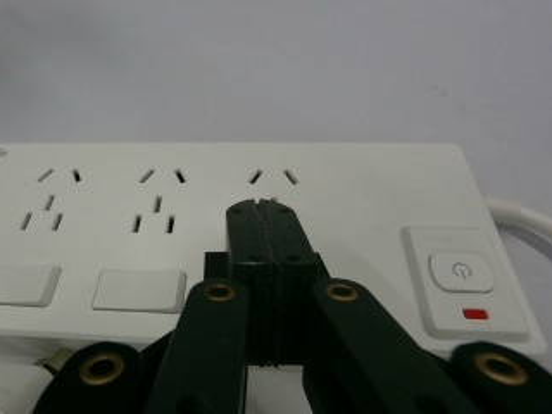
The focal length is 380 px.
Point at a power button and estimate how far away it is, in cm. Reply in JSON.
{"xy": [461, 273], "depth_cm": 11.5}
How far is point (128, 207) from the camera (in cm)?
14.2
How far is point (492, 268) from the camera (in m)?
0.12
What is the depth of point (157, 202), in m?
0.14
